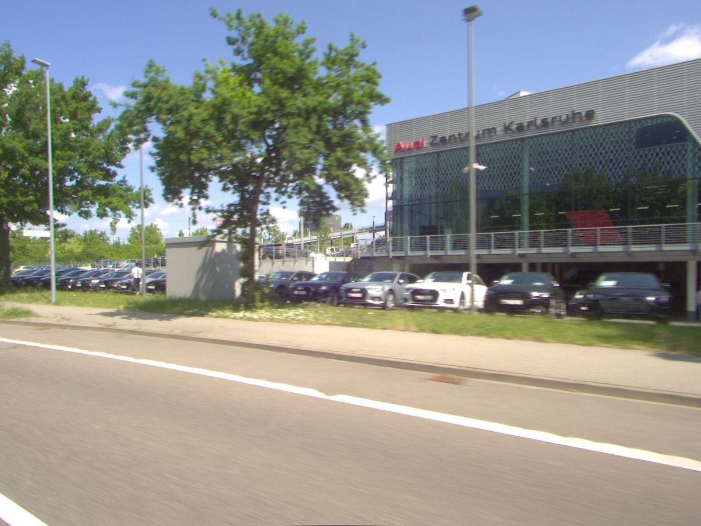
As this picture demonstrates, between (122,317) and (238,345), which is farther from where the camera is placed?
(122,317)

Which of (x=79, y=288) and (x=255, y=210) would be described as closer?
(x=255, y=210)

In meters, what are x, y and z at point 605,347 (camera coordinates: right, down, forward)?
(4.50, 1.44, 7.75)

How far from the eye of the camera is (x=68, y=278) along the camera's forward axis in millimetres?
26934

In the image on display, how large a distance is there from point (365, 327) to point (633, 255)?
67.7 feet

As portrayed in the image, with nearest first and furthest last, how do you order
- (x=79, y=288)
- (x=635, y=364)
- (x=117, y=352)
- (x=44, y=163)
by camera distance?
(x=635, y=364) < (x=117, y=352) < (x=44, y=163) < (x=79, y=288)

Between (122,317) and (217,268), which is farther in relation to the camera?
(217,268)

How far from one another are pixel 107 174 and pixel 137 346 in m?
22.9

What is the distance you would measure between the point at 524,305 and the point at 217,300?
10783mm

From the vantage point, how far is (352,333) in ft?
31.5

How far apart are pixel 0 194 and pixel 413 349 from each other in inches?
866

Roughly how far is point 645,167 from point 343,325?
72.0 meters

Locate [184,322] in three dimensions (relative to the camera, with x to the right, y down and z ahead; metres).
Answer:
(-4.69, 1.62, 11.96)

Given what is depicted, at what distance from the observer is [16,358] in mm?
7625

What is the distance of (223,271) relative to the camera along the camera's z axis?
18.4 m

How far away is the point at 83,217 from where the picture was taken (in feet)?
82.5

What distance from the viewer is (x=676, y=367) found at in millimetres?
6369

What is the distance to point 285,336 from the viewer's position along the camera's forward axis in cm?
936

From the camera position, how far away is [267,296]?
14.2 m

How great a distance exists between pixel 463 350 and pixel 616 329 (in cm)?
339

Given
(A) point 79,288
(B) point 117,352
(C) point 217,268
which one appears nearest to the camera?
(B) point 117,352

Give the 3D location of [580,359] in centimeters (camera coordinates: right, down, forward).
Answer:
(364, 147, 693)

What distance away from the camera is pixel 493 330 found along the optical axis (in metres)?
9.08
